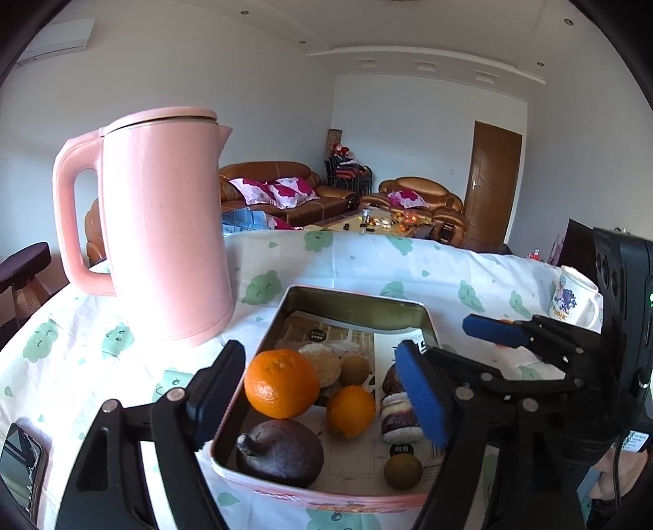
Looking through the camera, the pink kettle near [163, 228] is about 0.18 metres away.
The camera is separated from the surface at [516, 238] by 3.02 metres.
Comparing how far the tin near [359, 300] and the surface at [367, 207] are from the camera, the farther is the surface at [367, 207].
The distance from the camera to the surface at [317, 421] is 0.17 metres.
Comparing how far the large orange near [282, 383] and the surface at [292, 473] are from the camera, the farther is the large orange near [282, 383].
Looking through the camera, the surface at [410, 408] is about 0.15 metres away.
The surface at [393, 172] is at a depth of 3.92 metres.
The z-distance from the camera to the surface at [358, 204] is 3.57 metres.
